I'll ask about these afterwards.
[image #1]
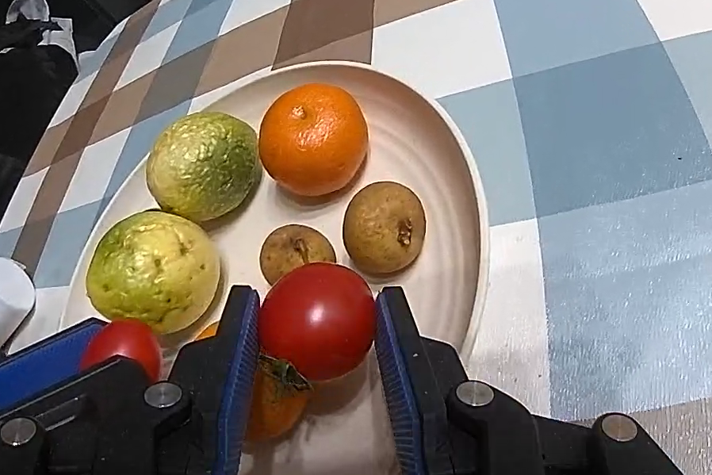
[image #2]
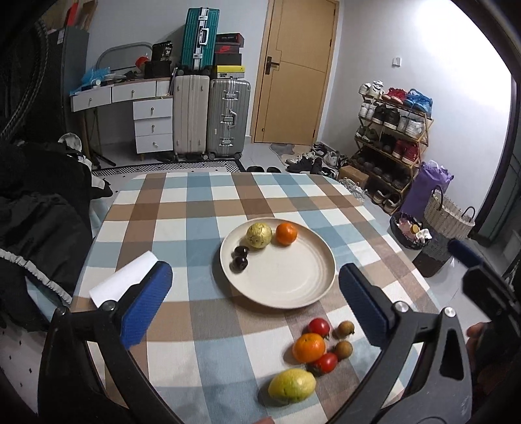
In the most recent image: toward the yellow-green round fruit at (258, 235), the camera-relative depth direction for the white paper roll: farther
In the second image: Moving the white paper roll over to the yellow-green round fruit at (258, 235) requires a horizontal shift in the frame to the right.
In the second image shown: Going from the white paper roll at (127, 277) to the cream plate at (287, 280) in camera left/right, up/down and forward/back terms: 28.0 centimeters to the right, 2.5 centimeters down and 10.0 centimeters forward.
